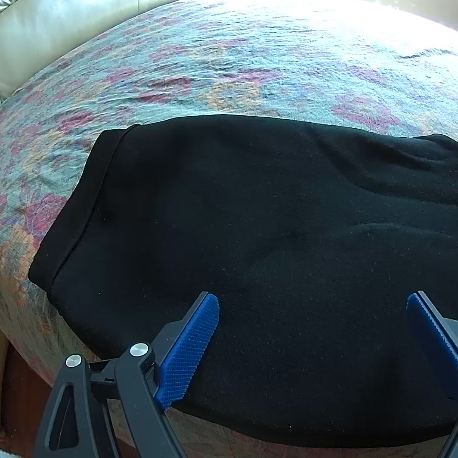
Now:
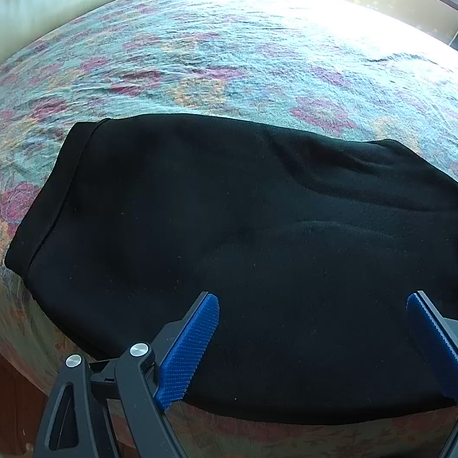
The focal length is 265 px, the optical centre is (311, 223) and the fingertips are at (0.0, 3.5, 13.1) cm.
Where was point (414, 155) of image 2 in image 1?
out of view
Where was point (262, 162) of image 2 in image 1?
[310, 161]
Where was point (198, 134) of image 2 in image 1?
[237, 134]
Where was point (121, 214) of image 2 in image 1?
[155, 222]
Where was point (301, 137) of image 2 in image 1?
[348, 134]
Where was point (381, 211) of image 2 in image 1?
[439, 210]
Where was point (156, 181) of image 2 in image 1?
[193, 185]
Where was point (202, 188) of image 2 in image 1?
[246, 190]
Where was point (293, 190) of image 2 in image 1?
[346, 189]
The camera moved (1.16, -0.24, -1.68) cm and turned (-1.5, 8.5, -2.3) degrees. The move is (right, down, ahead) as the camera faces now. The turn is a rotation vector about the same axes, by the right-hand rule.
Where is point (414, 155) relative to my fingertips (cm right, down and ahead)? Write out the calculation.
Same point in image 1: out of view, so can't triangulate
Depth by eye ≈ 26.1 cm
Right of the camera ≈ 10.9 cm
Down from the camera ≈ -7.3 cm
From the fingertips = (right, down, depth) − fingertips = (10.9, -7.3, 26.1) − (0.0, 3.5, 13.1) = (10.9, -10.8, 13.0) cm
Between the fingers? no
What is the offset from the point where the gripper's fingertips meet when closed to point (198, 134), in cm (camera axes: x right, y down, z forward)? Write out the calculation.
Same point in image 1: (237, 134)
Lens distortion: too large to triangulate
Depth by eye ≈ 20.0 cm
Right of the camera ≈ -9.6 cm
Down from the camera ≈ -7.5 cm
From the fingertips = (right, down, depth) − fingertips = (-9.6, -7.5, 20.0) − (0.0, 3.5, 13.1) = (-9.6, -11.0, 6.9) cm
Between the fingers? no
